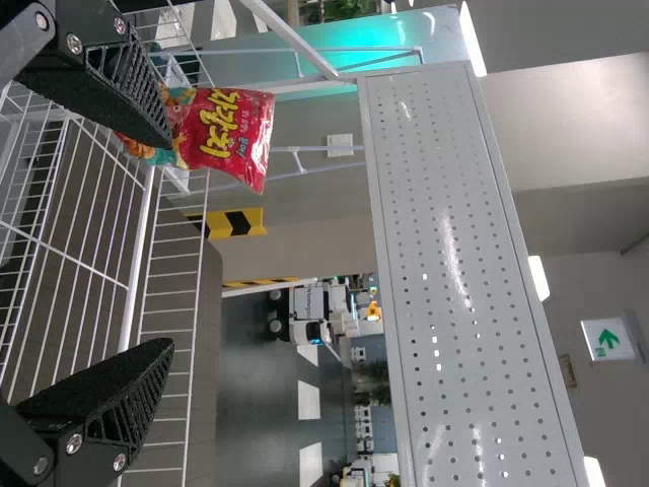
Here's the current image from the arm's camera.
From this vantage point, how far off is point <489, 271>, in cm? 50.2 centimetres
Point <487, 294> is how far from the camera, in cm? 49.1 centimetres
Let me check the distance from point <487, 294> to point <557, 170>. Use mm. 1407 millimetres
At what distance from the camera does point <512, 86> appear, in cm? 184.6 centimetres
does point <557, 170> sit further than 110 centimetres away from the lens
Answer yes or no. Yes
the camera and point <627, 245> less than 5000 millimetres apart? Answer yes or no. Yes
